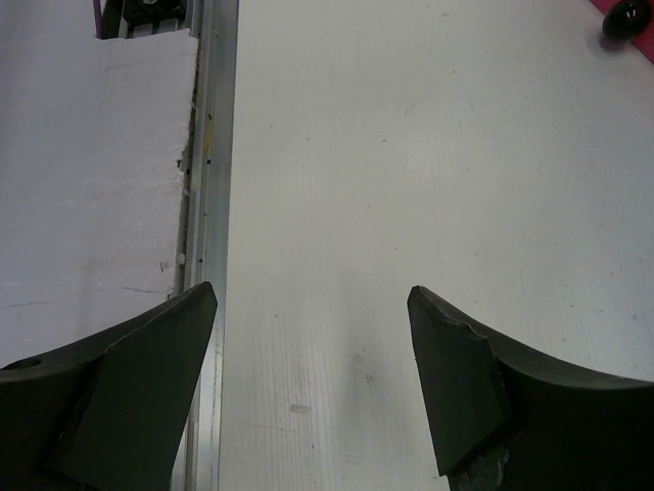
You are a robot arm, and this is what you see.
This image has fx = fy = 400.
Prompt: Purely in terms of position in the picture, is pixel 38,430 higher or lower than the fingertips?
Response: lower

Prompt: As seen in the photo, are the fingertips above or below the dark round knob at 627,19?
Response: below

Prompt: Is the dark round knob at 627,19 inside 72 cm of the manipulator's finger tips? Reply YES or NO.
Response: YES

